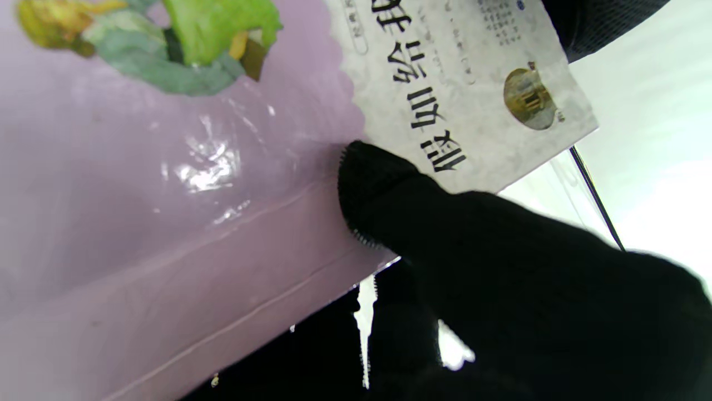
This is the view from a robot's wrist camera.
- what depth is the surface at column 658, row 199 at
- 42.6 inches.
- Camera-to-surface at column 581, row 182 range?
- 40.6 inches.
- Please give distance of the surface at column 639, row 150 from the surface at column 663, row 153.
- 2.6 inches.
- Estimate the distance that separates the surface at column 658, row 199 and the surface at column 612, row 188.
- 5.6 inches.
